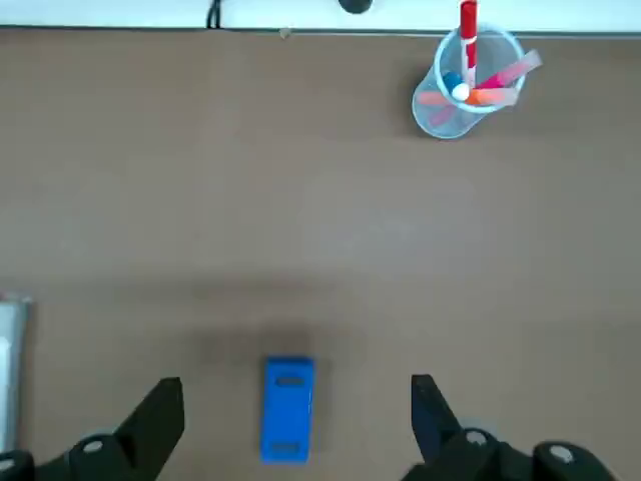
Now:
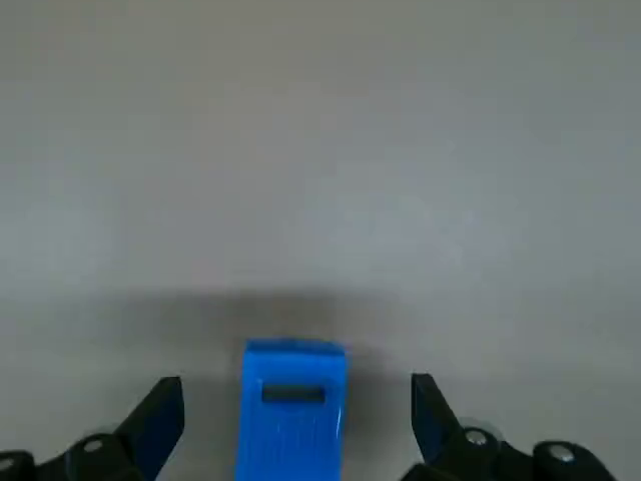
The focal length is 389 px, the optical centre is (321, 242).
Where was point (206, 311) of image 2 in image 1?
[245, 343]
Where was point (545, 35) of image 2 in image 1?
[412, 205]
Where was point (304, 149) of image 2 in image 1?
[293, 263]
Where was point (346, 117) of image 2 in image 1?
[313, 247]
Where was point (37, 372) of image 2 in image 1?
[162, 374]
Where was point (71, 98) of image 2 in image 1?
[172, 235]
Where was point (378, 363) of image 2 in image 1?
[328, 367]
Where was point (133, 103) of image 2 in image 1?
[205, 238]
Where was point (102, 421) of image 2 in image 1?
[195, 397]
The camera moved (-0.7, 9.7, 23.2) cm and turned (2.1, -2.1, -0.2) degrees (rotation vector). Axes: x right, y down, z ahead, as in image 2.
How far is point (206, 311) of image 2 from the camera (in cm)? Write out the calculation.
Match in image 1: (245, 343)
Lens distortion: small
Corrected for the turn = (245, 343) rotated by (-2.1, 2.1, 0.2) degrees = (259, 357)
Disparity in x = 259 − 206 = 53 px
Pixels from centre = 259 − 321 = -62 px
Depth = (focal length × move right − pixels from centre × move ahead) / disparity = (389 × (-0.7) − (-62) × 23.2) / 53 = (-272.3 − (-1438.4)) / 53 = 1166.1 / 53 = 22.0 cm
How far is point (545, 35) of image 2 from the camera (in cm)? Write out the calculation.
Match in image 1: (412, 205)
Lens distortion: small
Corrected for the turn = (412, 205) rotated by (-2.1, 2.1, 0.2) degrees = (427, 219)
Disparity in y = 219 − 35 = 184 px
Pixels from centre = 219 − 242 = -23 px
Depth = (focal length × move down − pixels from centre × move ahead) / disparity = (389 × 9.7 − (-23) × 23.2) / 184 = (3773.3 − (-533.6)) / 184 = 4306.9 / 184 = 23.4 cm
